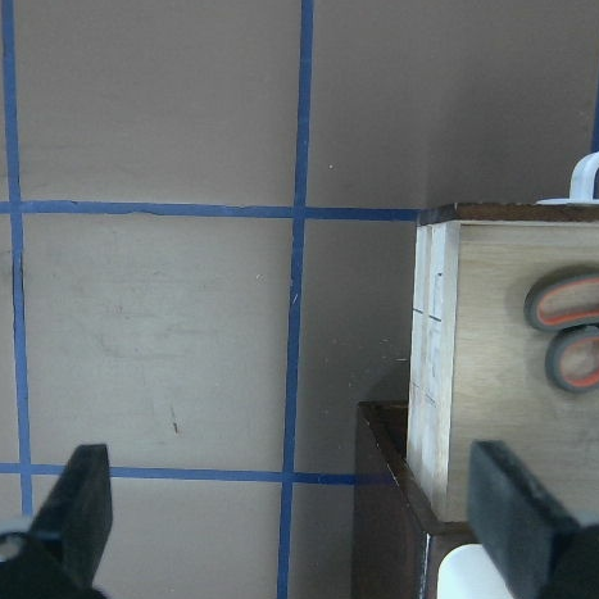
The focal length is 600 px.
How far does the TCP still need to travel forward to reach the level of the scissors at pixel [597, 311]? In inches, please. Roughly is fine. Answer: Approximately 9 inches.
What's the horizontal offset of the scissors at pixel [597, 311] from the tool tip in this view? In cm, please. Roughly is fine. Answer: Right by 21 centimetres.
